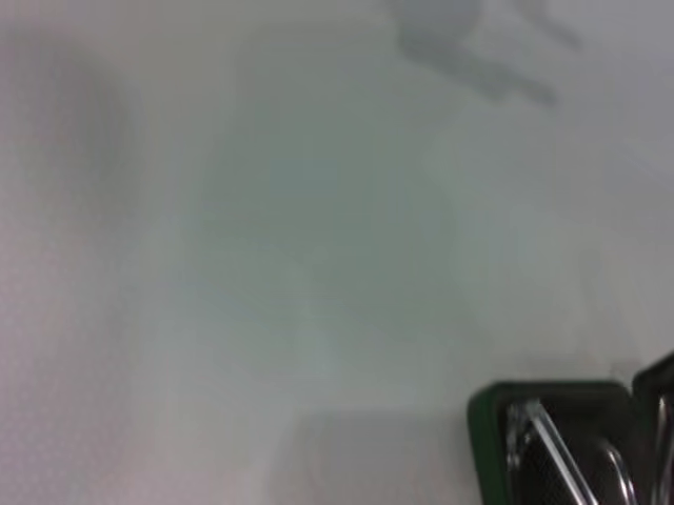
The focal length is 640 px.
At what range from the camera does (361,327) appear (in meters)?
0.24

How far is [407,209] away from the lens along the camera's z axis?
0.897 ft

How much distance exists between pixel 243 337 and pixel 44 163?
0.10 metres

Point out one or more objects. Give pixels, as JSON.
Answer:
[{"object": "clear glasses", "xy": [548, 441]}]

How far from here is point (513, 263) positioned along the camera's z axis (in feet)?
0.91

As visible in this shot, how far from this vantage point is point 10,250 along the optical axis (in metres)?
0.21

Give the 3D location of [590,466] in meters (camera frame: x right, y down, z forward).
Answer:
(0.088, 0.076, 0.229)

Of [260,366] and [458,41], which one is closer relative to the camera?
[260,366]

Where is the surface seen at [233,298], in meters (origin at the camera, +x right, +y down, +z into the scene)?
(-0.040, 0.016, 0.231)

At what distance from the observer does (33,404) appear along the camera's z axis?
0.645 feet

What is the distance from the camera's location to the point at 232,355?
22.1 centimetres

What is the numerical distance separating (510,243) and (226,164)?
0.417 ft

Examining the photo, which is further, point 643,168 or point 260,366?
point 643,168

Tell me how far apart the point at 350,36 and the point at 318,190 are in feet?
0.30

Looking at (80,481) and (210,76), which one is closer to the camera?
(80,481)

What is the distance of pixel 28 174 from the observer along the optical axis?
0.751 ft

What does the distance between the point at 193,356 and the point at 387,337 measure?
0.07 m

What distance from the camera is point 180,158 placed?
0.25 metres
